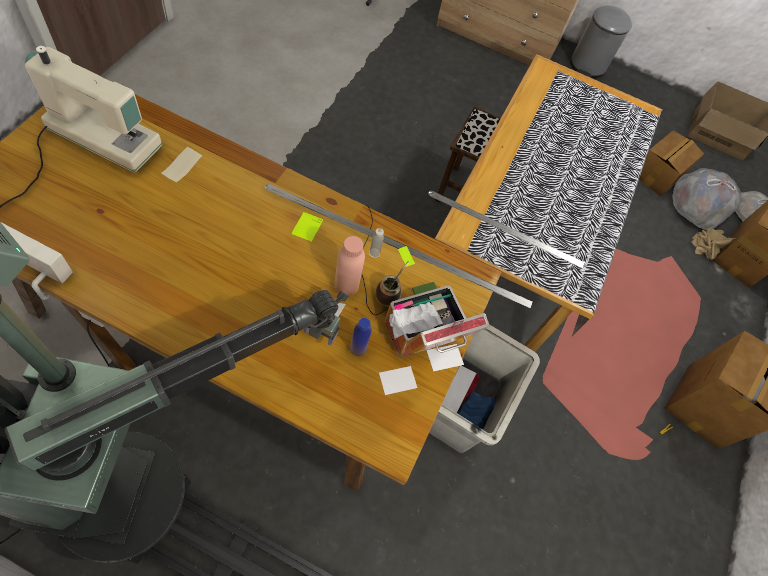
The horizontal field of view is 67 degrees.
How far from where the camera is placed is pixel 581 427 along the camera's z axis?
2.66m

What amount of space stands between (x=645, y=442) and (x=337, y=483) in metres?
1.41

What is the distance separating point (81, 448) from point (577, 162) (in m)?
2.04

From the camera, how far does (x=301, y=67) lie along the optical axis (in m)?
3.53

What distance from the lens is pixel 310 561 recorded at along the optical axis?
2.24m

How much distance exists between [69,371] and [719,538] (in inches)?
102.58

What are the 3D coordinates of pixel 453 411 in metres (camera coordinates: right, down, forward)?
(0.261, 0.464, 2.196)

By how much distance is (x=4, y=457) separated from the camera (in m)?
1.41

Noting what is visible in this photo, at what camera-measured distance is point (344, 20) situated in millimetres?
3796

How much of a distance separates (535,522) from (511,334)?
856 millimetres

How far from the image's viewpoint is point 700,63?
3.74 metres

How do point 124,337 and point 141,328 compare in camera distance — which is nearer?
point 141,328

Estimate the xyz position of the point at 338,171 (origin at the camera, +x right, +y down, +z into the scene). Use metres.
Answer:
(-0.248, -0.635, 3.183)

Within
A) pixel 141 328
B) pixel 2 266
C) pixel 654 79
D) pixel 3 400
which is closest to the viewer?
pixel 2 266

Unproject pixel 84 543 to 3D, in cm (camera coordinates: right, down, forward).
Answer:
(-100.3, 85.6, 195.6)

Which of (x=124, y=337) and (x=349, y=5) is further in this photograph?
(x=349, y=5)

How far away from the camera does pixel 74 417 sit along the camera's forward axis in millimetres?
1327

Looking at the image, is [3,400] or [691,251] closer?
[3,400]

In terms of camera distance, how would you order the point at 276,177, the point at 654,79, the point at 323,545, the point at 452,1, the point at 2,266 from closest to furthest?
the point at 2,266
the point at 276,177
the point at 323,545
the point at 452,1
the point at 654,79

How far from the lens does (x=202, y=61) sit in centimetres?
344.1

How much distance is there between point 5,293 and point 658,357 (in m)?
3.07

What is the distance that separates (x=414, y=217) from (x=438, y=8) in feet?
5.86

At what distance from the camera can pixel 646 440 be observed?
2671 millimetres
